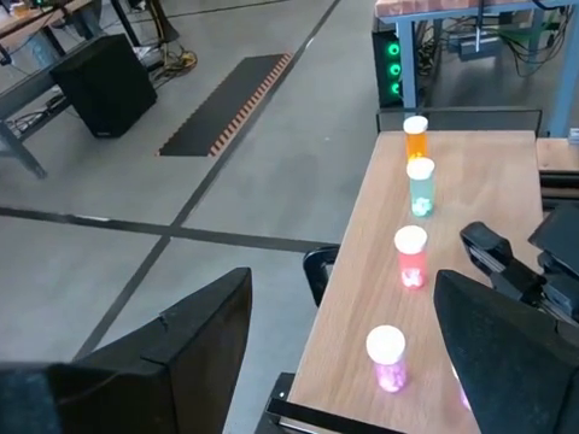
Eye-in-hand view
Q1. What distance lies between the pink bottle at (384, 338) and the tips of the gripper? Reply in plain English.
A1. Distance from the claw tips to the pink bottle at (384, 338) is estimated at 17.9 cm.

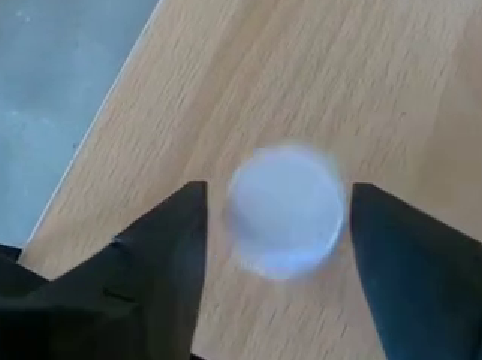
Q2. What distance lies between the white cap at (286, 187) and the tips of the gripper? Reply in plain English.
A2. Distance from the claw tips to the white cap at (286, 187) is estimated at 1.2 cm.

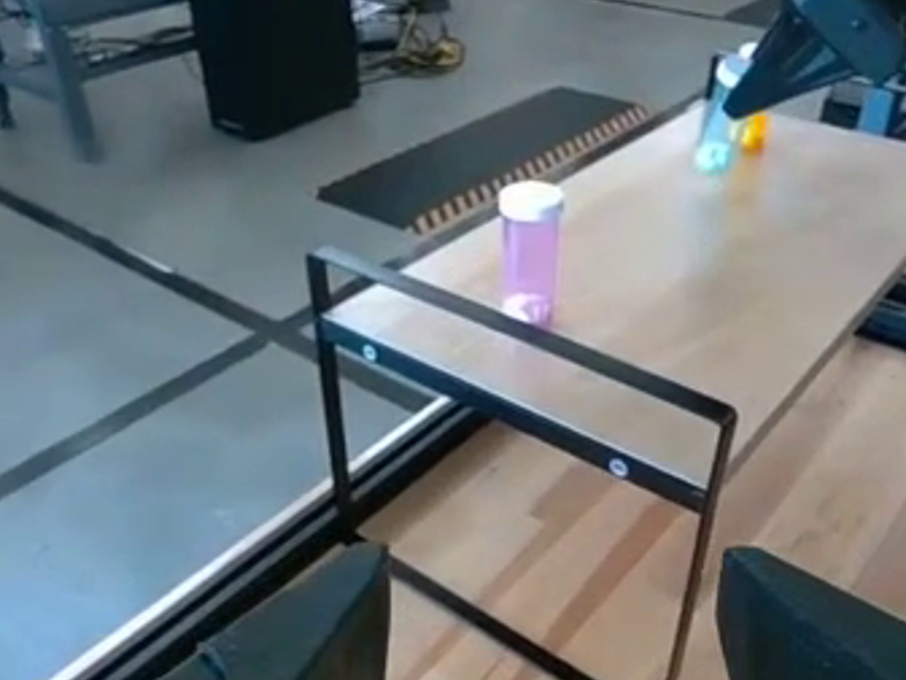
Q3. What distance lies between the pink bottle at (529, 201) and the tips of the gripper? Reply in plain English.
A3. Distance from the claw tips to the pink bottle at (529, 201) is estimated at 27.8 cm.

